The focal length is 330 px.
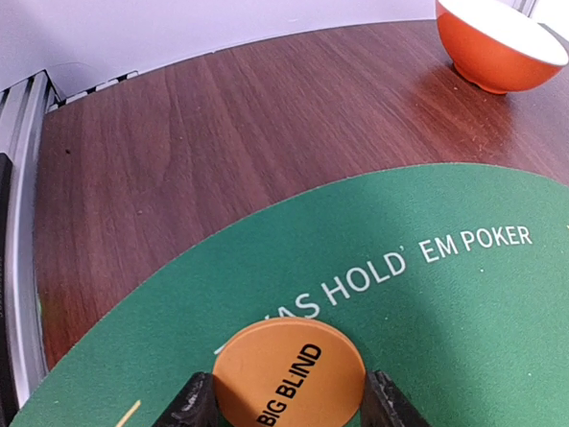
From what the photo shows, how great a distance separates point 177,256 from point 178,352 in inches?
1.67

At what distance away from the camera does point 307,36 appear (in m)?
0.245

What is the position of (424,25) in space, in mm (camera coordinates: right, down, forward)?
(145, -194, 277)

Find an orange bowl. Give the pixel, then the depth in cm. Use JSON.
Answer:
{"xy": [495, 40], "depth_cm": 15.8}

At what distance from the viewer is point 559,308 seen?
4.62 inches

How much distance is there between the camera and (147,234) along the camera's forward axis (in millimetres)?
141

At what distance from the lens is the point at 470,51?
182mm

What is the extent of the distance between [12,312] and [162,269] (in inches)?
3.31

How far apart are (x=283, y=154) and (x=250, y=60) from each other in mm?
99

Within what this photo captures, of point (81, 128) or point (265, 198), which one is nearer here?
point (265, 198)

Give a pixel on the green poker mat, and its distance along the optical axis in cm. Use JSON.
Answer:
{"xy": [472, 302], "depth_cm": 12.2}

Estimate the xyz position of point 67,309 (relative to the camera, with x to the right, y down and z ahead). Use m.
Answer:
(-0.096, 0.043, 0.119)

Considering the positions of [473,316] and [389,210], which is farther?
[389,210]

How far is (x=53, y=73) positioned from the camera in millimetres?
236

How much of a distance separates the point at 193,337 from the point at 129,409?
0.127 feet

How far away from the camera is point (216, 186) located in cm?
15.6

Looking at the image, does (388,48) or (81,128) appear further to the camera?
(388,48)

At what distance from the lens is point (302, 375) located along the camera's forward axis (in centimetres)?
8.6

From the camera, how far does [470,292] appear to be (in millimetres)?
125
